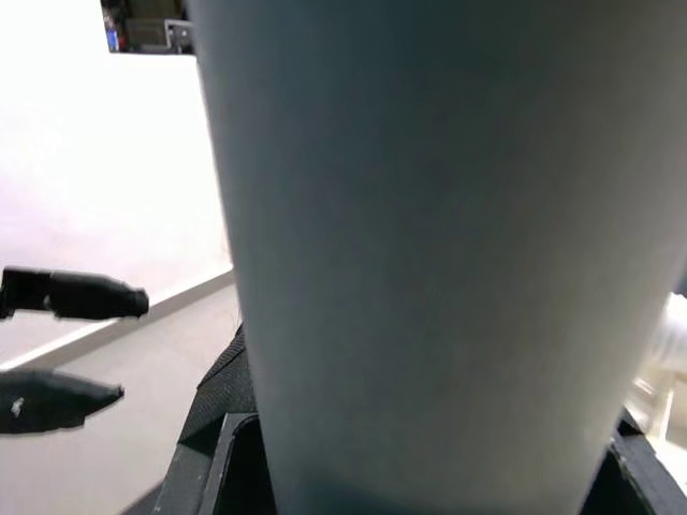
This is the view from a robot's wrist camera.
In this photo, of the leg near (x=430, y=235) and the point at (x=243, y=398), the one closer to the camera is the leg near (x=430, y=235).
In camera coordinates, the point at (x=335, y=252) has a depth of 47 mm.
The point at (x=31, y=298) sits 239 mm from the camera.
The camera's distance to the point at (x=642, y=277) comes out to 47 mm.
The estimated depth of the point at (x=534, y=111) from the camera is 39 mm.
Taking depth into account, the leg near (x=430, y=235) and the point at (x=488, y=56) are 17 mm apart.
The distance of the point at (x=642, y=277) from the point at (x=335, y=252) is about 34 mm.
